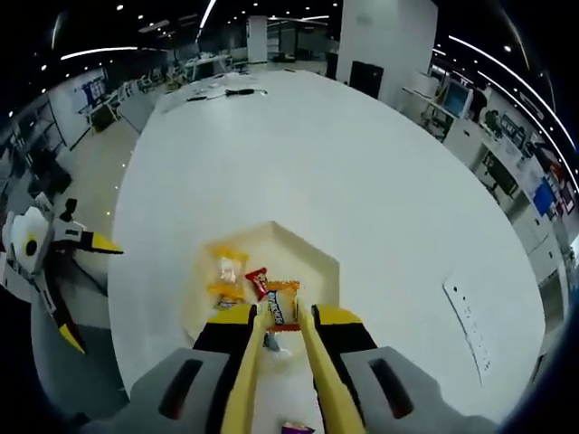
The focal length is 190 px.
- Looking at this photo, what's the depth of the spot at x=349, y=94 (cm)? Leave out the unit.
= 83.2
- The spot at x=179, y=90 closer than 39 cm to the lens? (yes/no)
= no
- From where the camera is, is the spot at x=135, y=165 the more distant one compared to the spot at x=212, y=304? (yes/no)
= yes
